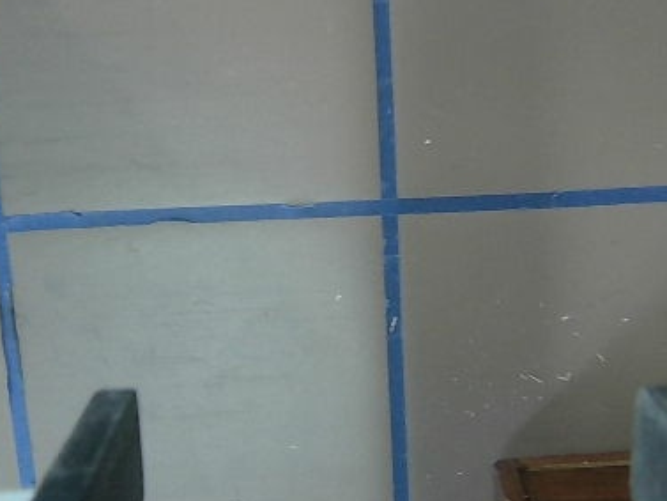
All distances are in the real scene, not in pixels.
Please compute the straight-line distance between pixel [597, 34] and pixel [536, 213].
108 millimeters.

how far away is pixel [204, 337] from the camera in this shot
511 millimeters.

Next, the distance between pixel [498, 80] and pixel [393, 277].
131 millimeters.

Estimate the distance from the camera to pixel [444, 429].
521 millimeters.

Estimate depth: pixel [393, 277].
500 millimeters.

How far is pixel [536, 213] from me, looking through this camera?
489 millimeters.

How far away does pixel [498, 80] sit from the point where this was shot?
472 millimeters.

